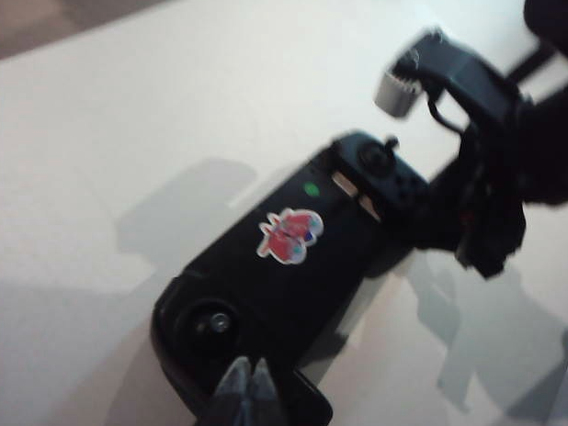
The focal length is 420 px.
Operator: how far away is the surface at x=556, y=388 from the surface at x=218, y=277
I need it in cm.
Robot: about 28.5 centimeters
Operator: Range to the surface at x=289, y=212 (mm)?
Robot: about 270 millimeters
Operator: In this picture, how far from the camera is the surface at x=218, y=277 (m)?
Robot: about 0.231 meters
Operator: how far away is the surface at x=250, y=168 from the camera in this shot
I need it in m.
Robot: about 0.306 meters
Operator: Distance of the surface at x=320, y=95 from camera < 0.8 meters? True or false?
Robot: true
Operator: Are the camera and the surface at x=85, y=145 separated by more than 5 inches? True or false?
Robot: true
